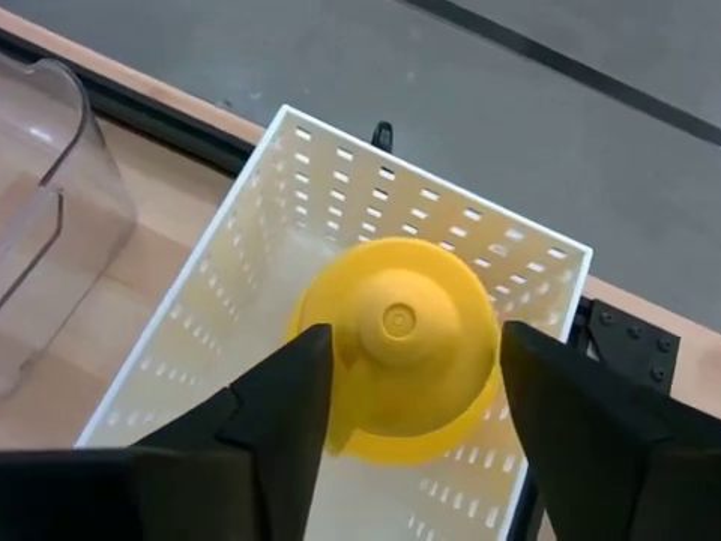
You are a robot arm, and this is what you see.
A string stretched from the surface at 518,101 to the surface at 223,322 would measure 144cm.
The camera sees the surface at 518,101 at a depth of 146cm.
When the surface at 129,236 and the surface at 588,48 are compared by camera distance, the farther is the surface at 588,48.
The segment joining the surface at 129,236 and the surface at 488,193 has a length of 118cm.
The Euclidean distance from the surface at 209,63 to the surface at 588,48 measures 119cm.
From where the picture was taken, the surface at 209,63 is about 137cm away.
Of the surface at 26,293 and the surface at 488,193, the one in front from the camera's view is the surface at 26,293.
